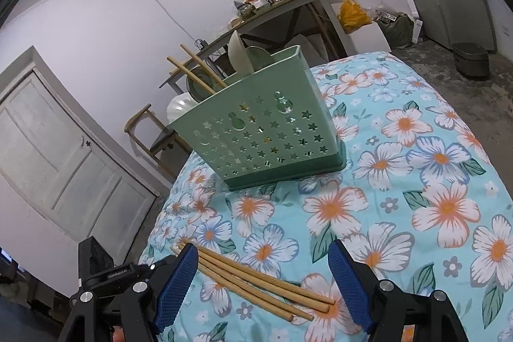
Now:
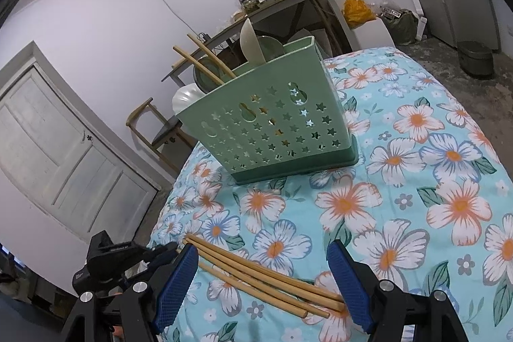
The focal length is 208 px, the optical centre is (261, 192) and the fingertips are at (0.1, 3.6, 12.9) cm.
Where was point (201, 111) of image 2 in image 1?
[193, 120]
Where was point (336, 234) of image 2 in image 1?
[322, 238]
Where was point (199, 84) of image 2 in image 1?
[192, 93]
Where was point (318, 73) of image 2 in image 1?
[303, 82]
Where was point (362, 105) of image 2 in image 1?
[351, 111]
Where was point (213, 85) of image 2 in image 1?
[205, 95]
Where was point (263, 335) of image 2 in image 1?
[252, 335]
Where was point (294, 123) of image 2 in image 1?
[282, 130]
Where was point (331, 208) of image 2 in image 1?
[318, 213]
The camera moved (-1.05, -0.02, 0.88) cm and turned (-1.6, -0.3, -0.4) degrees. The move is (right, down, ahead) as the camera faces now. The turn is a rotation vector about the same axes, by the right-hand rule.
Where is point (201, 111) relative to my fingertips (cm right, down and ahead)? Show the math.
Match in image 1: (193, 120)
Lens distortion: small
Without the rotation = (193, 120) rotated by (1.6, 0.3, 0.4) degrees = (194, 113)
Parallax in x = 194 - 201 = -7 px, too small to triangulate
Depth ≈ 21.5 cm
Right of the camera ≈ -6.8 cm
Down from the camera ≈ -9.2 cm
From the fingertips = (right, down, depth) - fingertips = (-6.8, -9.2, 21.5) - (0.1, 3.6, 12.9) = (-6.9, -12.8, 8.6) cm
Would closing now pinch that exact spot? no
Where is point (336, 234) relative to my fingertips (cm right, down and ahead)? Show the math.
Match in image 1: (322, 238)
Lens distortion: too large to triangulate
Depth ≈ 17.9 cm
Right of the camera ≈ 6.9 cm
Down from the camera ≈ 3.9 cm
From the fingertips = (right, down, depth) - fingertips = (6.9, 3.9, 17.9) - (0.1, 3.6, 12.9) = (6.8, 0.3, 5.0) cm
Would closing now pinch that exact spot? no
